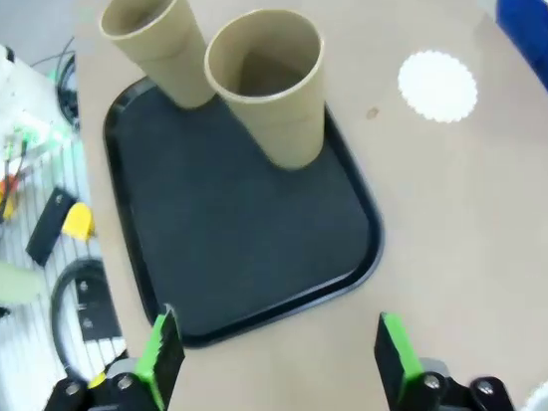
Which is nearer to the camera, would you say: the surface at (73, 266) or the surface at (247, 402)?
surface at (247, 402)
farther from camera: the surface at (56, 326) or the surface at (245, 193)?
surface at (56, 326)
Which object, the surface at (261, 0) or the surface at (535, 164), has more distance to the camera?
surface at (261, 0)
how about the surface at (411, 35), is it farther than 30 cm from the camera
Yep.
